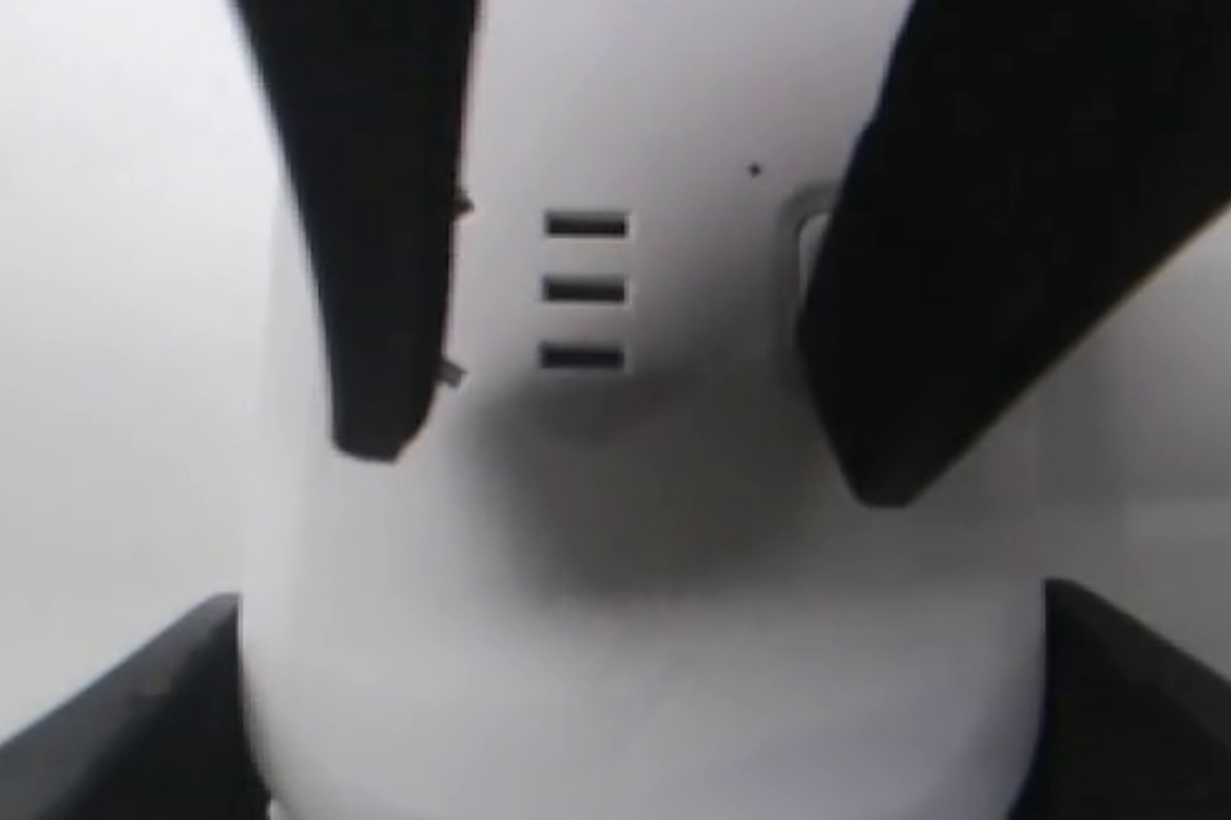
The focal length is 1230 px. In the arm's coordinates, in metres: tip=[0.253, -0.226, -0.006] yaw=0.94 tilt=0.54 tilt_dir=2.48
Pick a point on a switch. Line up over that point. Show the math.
Switch: at (808, 254)
Going straight down, the gripper lands at: (644, 727)
Offset right in the image ≈ 0.015 m
Offset up in the image ≈ 0.043 m
Image right, in the arm's axes = (cos(yaw), sin(yaw)) = (cos(0.94), sin(0.94)) = (0.590, 0.808)
Image up, in the arm's axes = (-sin(yaw), cos(yaw)) = (-0.808, 0.590)
Move = offset right × image right + offset up × image up = 0.015 × (0.590, 0.808) + 0.043 × (-0.808, 0.590) = (-0.026, 0.037) m
Target = tip + move = (0.253, -0.226) + (-0.026, 0.037) = (0.227, -0.189) m
Distance to move = √((-0.026)² + 0.037²) = 0.045 m
Lined up before the move (within 0.02 m)? 0.045 ≥ 0.02, so no
